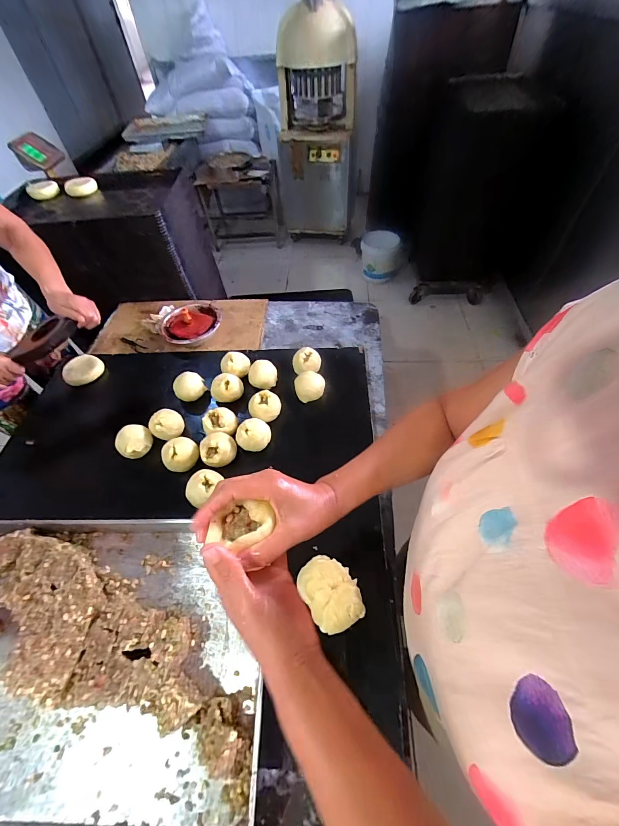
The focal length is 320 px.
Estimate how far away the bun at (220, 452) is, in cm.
71.2
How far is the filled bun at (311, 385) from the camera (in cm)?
81.2
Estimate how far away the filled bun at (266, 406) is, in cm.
77.6
